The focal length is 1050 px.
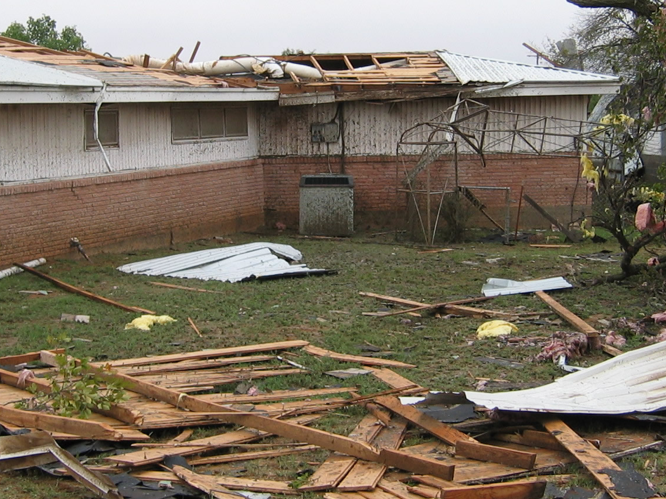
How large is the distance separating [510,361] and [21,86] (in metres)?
8.84

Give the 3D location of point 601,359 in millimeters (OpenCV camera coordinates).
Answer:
(2795, 1139, 10886)

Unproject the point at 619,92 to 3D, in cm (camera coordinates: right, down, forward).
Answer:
(429, -236, 1555)

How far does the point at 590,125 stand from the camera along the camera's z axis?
23576 mm

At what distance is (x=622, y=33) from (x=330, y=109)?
21.1 metres

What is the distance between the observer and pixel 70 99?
17.0 m

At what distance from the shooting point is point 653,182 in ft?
52.2

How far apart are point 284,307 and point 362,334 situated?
2123 mm

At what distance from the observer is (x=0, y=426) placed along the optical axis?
780 cm

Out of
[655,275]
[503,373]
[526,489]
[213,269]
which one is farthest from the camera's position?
[213,269]

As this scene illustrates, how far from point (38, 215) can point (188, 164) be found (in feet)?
16.8

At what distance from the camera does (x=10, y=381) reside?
9.37m

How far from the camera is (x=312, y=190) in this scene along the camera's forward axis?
889 inches

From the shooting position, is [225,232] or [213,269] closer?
[213,269]

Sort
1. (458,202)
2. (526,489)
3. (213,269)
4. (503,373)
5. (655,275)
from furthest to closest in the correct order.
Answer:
(458,202), (213,269), (655,275), (503,373), (526,489)

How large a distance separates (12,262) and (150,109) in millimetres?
5210

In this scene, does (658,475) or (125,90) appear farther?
(125,90)

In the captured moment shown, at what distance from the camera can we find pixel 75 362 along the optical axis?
27.3 ft

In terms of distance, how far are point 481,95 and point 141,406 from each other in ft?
50.6

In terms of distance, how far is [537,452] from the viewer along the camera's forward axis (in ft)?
25.9

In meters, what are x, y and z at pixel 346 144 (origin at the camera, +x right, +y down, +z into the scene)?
(0.31, -2.38, 23.66)

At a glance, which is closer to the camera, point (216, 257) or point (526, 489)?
point (526, 489)

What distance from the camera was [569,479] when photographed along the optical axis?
24.0 ft
